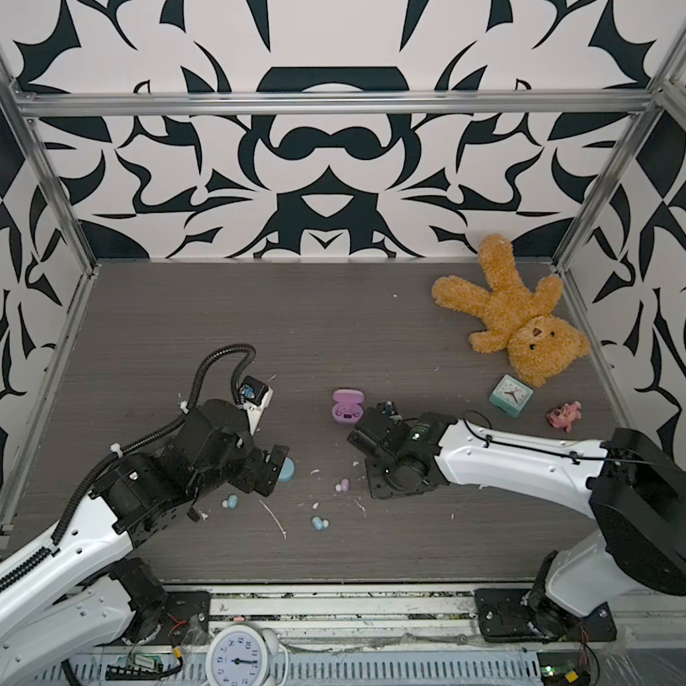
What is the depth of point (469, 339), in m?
1.068
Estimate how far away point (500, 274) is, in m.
1.071
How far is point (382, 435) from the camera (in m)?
0.683
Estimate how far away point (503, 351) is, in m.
1.056
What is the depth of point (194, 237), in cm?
123.2
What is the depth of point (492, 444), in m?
0.560
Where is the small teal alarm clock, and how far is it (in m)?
(509, 393), 0.991 m
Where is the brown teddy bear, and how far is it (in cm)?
(542, 344), 98.1 cm
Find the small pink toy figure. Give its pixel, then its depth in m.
(563, 416), 0.946 m
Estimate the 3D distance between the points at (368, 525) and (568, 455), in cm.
44.2
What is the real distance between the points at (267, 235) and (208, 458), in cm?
76.1
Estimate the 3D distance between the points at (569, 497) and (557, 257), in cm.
93.8
